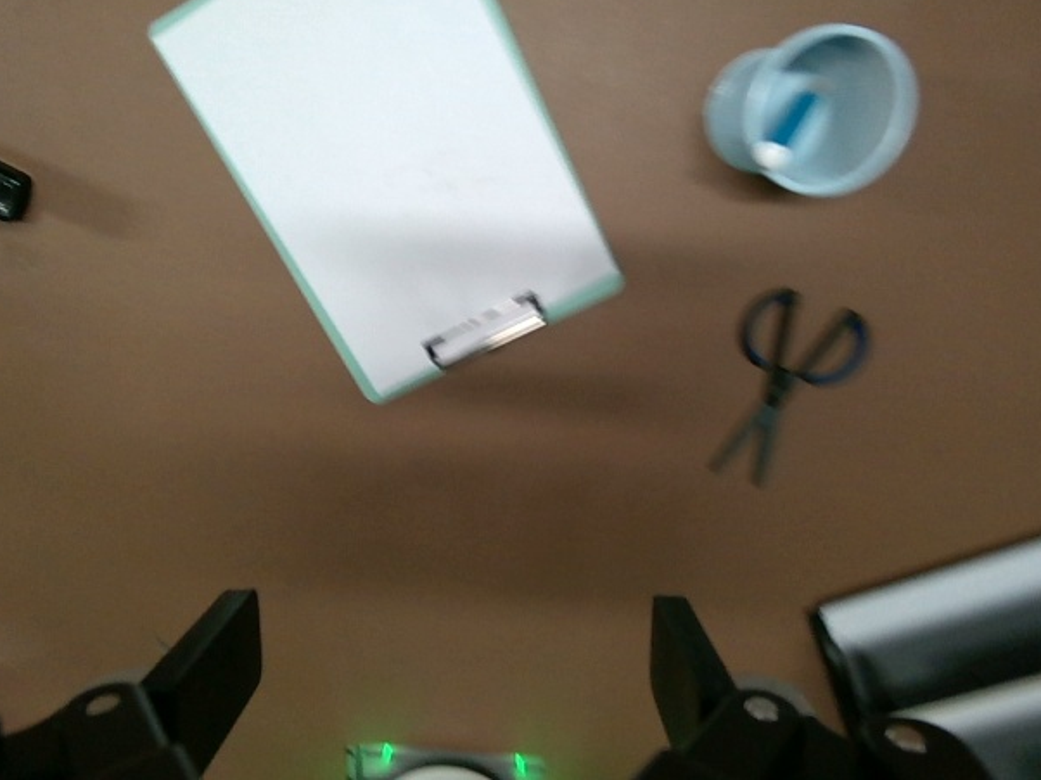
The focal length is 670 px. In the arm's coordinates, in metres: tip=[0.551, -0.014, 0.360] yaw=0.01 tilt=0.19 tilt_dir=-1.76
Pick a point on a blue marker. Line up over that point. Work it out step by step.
Blue marker: pixel (772, 153)
Going straight down, the gripper lands at: (503, 306)
Gap right in the picture ≈ 0.152 m
Gap up in the picture ≈ 0.109 m
Picture right, in the arm's axes = (cos(yaw), sin(yaw)) = (cos(0.01), sin(0.01)) = (1.000, 0.010)
Picture up, in the arm's axes = (-sin(yaw), cos(yaw)) = (-0.010, 1.000)
Move = gap right · picture right + gap up · picture up = 0.152 · (1.000, 0.010) + 0.109 · (-0.010, 1.000) = (0.151, 0.111) m
Goal = tip + move = (0.551, -0.014) + (0.151, 0.111) = (0.702, 0.097) m
Length of the move = √(0.151² + 0.111²) = 0.187 m
Lined up already (within 0.02 m)? 0.187 ≥ 0.02, so no
